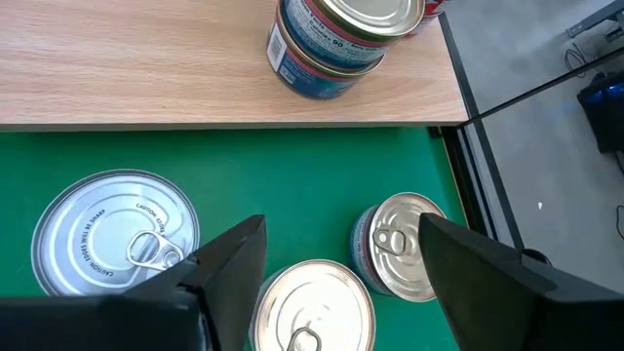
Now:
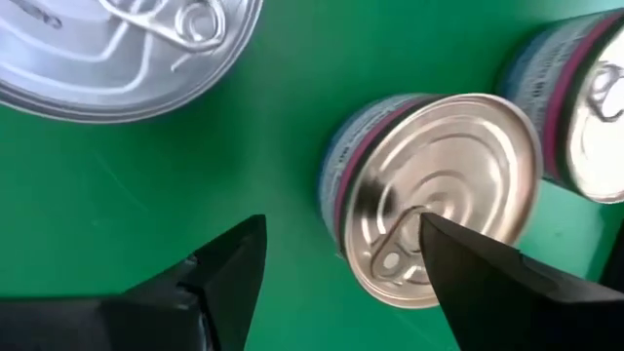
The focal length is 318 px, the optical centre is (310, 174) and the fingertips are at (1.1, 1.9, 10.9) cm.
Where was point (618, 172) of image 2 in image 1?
[420, 281]
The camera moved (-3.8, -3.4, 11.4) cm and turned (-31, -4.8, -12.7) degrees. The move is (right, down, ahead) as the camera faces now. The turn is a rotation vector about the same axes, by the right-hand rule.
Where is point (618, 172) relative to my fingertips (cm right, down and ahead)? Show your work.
Same point in image 1: (420, 281)
Lens distortion: small
With the camera's turn undone = (420, 281) rotated by (31, 4.8, 12.7) degrees = (438, 130)
Shift in x = 438 - 618 = -180 px
Pixels from centre = 438 - 310 = 128 px
Depth = (focal length × move right - pixels from centre × move ahead) / shift = (318 × (-3.8) - 128 × 11.4) / (-180) = (-1208.4 - 1459.2) / (-180) = -2667.6 / (-180) = 14.8 cm
Right of the camera ≈ 14.5 cm
Down from the camera ≈ -0.1 cm
Offset = (right, down, depth) - fingertips = (14.5, -0.1, 14.8) - (1.1, 1.9, 10.9) = (13.4, -2.0, 3.9) cm
Is that point where the fingertips would close? no
